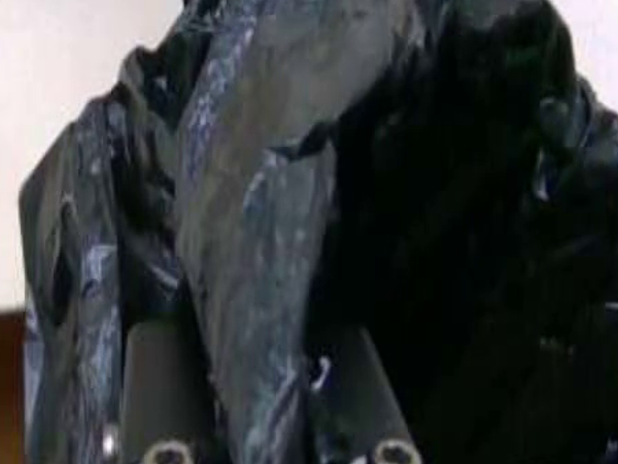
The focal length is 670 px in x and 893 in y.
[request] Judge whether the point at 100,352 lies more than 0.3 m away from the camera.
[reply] No.
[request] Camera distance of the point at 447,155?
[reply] Approx. 0.169 m.
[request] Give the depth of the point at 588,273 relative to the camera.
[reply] Approx. 0.208 m.
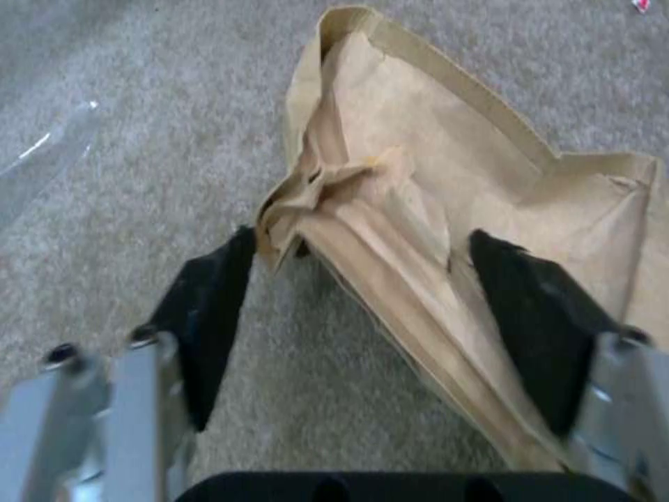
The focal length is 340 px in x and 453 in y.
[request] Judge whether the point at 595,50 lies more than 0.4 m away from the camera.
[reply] No.
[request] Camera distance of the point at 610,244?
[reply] Approx. 0.132 m.
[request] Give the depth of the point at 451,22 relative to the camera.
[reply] Approx. 0.205 m.
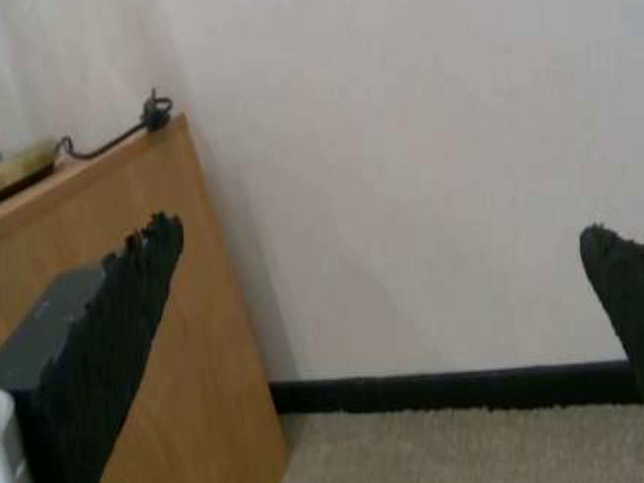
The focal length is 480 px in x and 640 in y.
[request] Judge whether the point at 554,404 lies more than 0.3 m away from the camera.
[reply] Yes.
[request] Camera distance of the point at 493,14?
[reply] Approx. 0.524 m.
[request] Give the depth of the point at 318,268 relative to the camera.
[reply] Approx. 0.735 m.
